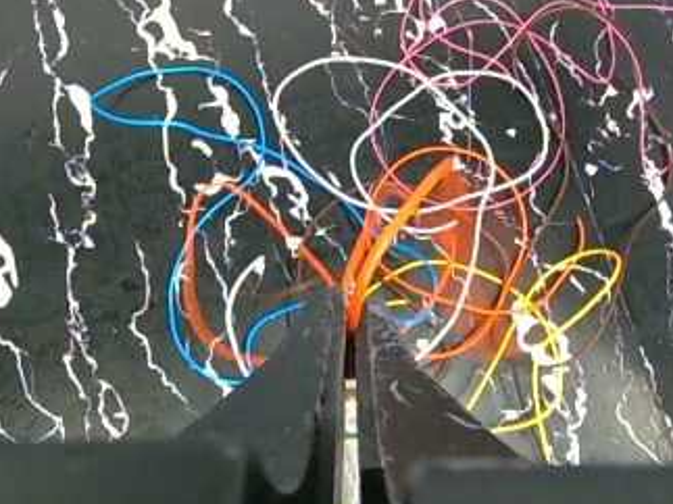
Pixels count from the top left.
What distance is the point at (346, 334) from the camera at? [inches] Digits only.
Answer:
5.2
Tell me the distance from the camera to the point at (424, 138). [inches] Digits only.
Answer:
17.0
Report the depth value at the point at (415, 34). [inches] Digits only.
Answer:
17.4
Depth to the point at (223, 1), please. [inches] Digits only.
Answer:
17.0
